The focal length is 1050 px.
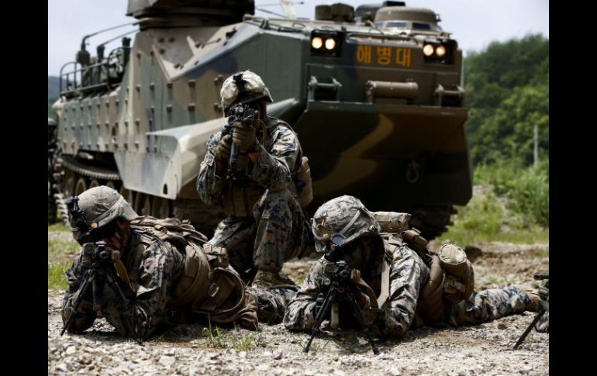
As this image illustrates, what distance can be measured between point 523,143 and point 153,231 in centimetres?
3511

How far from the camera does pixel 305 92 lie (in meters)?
10.0

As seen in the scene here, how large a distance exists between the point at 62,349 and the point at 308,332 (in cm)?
162

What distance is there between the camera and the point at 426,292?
20.7 ft

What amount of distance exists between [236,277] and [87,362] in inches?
60.8

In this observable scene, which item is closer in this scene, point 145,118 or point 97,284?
point 97,284

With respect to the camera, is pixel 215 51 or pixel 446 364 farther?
pixel 215 51

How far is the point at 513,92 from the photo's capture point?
45.3m

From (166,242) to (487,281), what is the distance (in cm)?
446

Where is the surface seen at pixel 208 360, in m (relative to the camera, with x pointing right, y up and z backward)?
(-0.44, -0.83, -5.08)

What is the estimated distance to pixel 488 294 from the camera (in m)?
7.12

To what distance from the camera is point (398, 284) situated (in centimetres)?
603

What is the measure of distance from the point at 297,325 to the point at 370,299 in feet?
1.93

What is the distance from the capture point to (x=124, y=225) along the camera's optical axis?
5703mm

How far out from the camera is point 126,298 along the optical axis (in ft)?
18.3

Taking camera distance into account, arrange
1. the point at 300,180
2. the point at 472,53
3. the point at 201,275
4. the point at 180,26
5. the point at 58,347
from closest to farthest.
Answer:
1. the point at 58,347
2. the point at 201,275
3. the point at 300,180
4. the point at 180,26
5. the point at 472,53

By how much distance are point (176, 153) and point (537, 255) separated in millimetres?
4864

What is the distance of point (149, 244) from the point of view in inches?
229

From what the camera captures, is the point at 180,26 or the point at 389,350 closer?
the point at 389,350

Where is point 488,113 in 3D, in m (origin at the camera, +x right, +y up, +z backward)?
(8.10, 3.17, -44.56)

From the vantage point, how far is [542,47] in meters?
49.1

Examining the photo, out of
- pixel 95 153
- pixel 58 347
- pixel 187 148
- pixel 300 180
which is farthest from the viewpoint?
pixel 95 153

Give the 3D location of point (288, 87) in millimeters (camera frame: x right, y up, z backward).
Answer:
(-102, 970, -10164)
